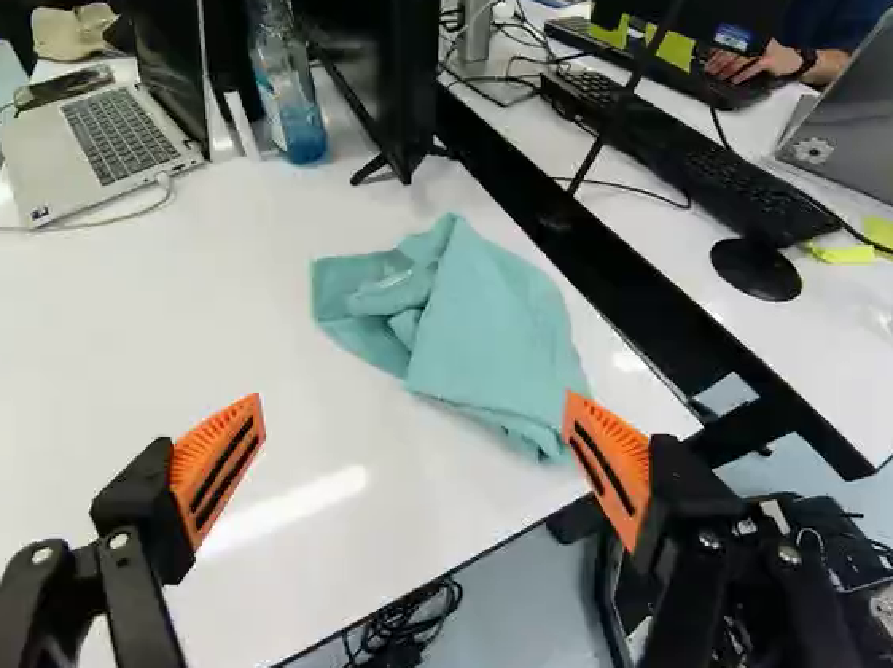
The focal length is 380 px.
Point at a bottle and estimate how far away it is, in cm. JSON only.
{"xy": [277, 53], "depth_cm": 43.3}
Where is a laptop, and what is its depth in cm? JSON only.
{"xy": [91, 148], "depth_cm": 52.8}
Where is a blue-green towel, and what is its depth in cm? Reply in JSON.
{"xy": [448, 312], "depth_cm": 33.2}
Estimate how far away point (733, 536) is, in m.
0.10
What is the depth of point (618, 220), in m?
0.45
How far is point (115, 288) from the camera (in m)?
0.40
